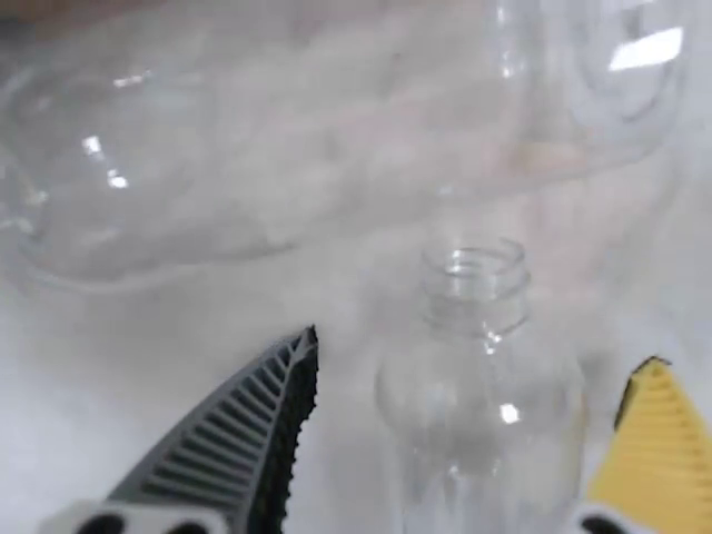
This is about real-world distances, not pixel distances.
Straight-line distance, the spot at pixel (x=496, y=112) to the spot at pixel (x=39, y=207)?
It's about 10.5 centimetres.

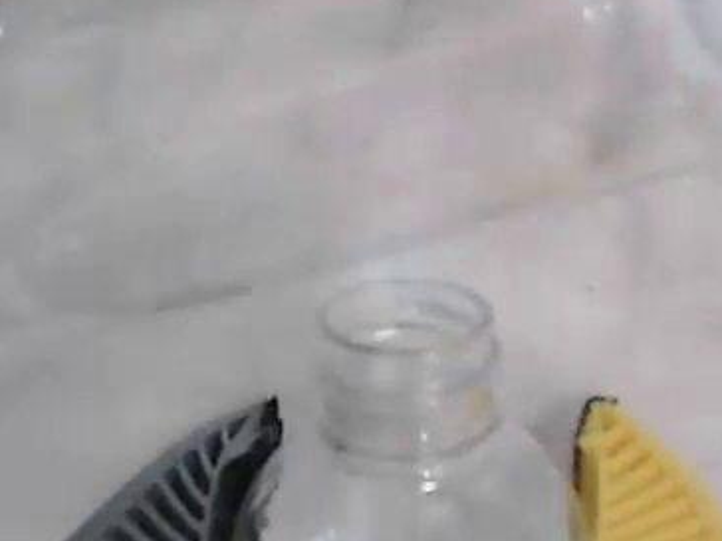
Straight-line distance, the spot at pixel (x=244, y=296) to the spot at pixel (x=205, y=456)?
It's about 2.6 centimetres.

